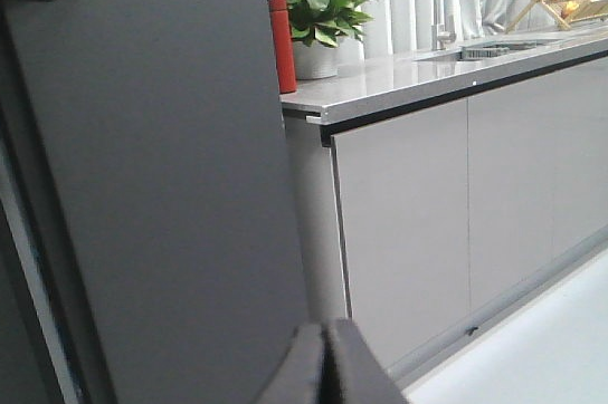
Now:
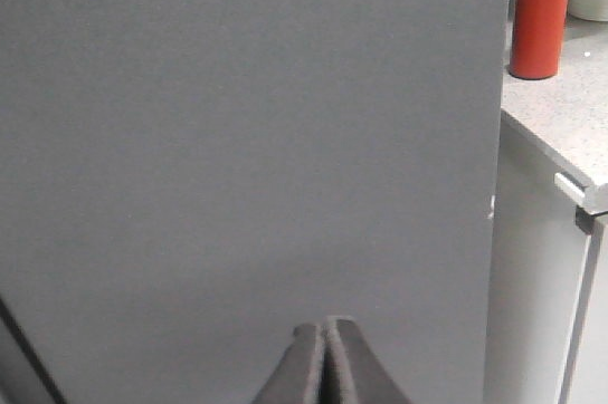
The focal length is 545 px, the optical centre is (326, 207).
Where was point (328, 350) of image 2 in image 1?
on the gripper
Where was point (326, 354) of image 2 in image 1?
on the gripper
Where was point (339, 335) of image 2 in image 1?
on the gripper
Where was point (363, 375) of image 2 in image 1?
on the gripper
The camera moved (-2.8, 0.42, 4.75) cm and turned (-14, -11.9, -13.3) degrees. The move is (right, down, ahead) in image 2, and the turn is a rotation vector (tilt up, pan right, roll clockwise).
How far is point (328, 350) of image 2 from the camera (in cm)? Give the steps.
In image 1: it moves with the camera, so can't triangulate
Estimated depth: about 9.8 cm
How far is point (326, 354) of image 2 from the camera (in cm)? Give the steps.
In image 1: it moves with the camera, so can't triangulate
Estimated depth: about 9.7 cm
